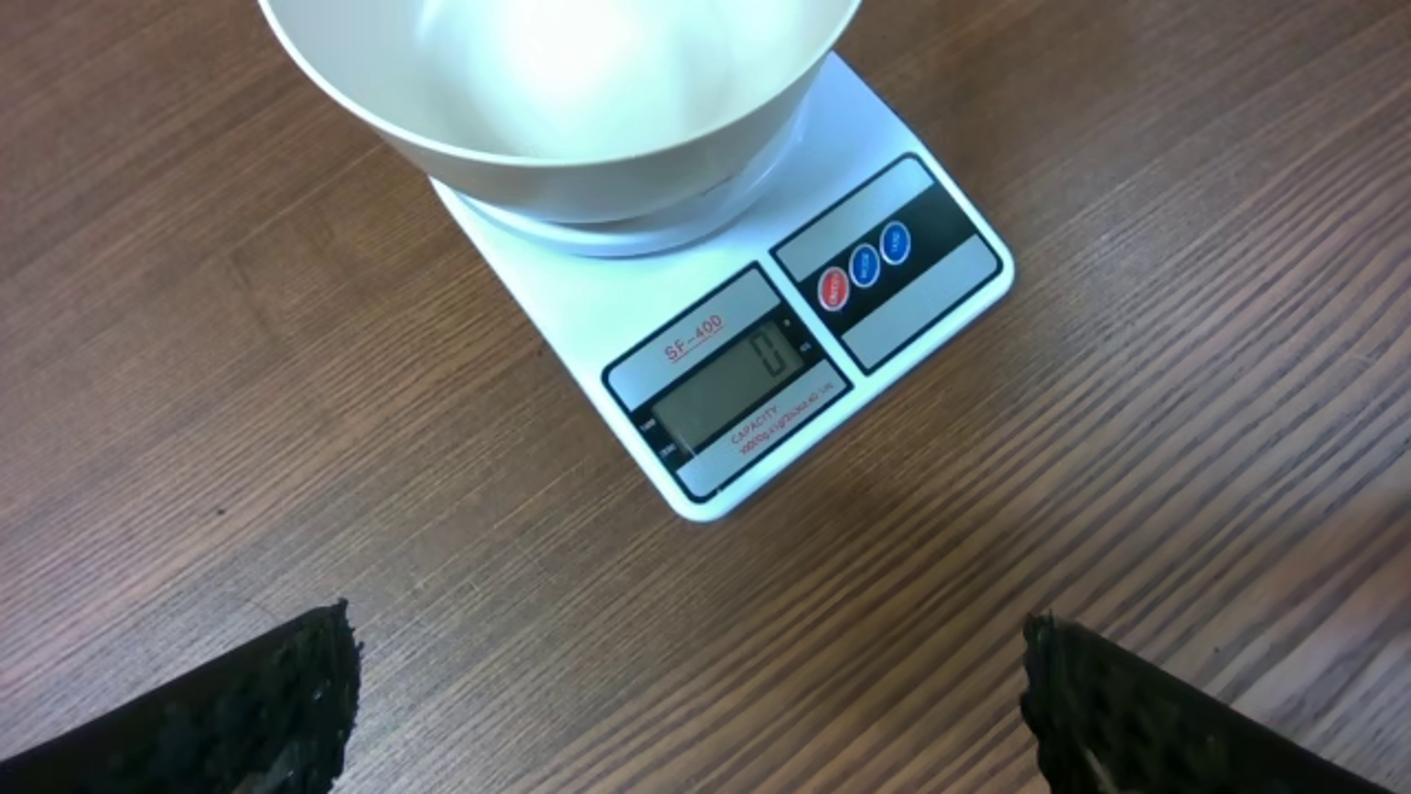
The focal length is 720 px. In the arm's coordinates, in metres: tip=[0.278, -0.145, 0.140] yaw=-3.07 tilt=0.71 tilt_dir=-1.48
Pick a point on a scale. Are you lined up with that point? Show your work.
Scale: pixel (741, 373)
Where the gripper would land if it went straight down: (709, 613)
Gap right in the image ≈ 0.010 m
Gap up in the image ≈ 0.079 m
Image right, in the arm's axes = (cos(yaw), sin(yaw)) = (cos(-3.07), sin(-3.07)) = (-0.997, -0.072)
Image up, in the arm's axes = (-sin(yaw), cos(yaw)) = (0.072, -0.997)
Move = gap right × image right + gap up × image up = 0.010 × (-0.997, -0.072) + 0.079 × (0.072, -0.997) = (-0.004, -0.079) m
Target = tip + move = (0.278, -0.145) + (-0.004, -0.079) = (0.274, -0.224) m
Distance to move = √((-0.004)² + (-0.079)²) = 0.079 m
Lined up (within 0.02 m)? 0.079 ≥ 0.02, so no
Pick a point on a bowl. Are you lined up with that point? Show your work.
Bowl: pixel (552, 133)
Where the gripper would land if it went straight down: (709, 613)
Gap right in the image ≈ -0.055 m
Gap up in the image ≈ 0.156 m
Image right, in the arm's axes = (cos(yaw), sin(yaw)) = (cos(-3.07), sin(-3.07)) = (-0.997, -0.072)
Image up, in the arm's axes = (-sin(yaw), cos(yaw)) = (0.072, -0.997)
Move = gap right × image right + gap up × image up = -0.055 × (-0.997, -0.072) + 0.156 × (0.072, -0.997) = (0.066, -0.152) m
Target = tip + move = (0.278, -0.145) + (0.066, -0.152) = (0.344, -0.297) m
Distance to move = √(0.066² + (-0.152)²) = 0.166 m
Lined up (within 0.02 m)? 0.166 ≥ 0.02, so no
